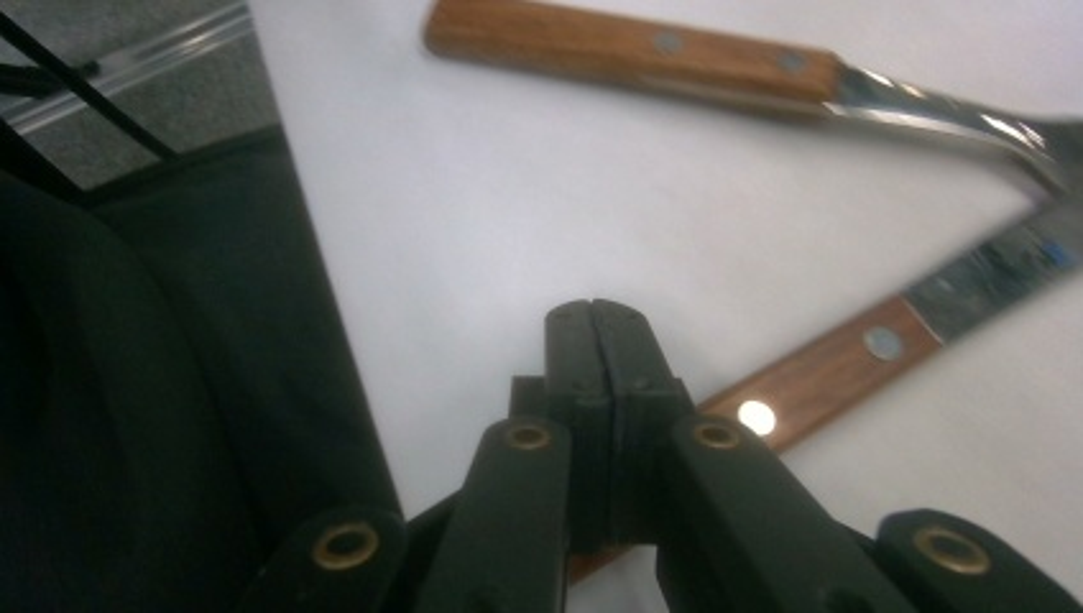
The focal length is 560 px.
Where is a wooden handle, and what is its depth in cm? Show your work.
Pixel: (826, 376)
Edge pixels: (803, 348), (839, 413)
Span in pixels = √((839 - 803)² + (413 - 348)²) = 74 px
Actual span ≈ 1.4 cm
Distance = focal length × actual span / span in pixels = 560 × 1.4 / 74 = 10.6 cm
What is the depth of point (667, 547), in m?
0.071
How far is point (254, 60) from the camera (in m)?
1.034
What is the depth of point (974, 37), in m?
0.129
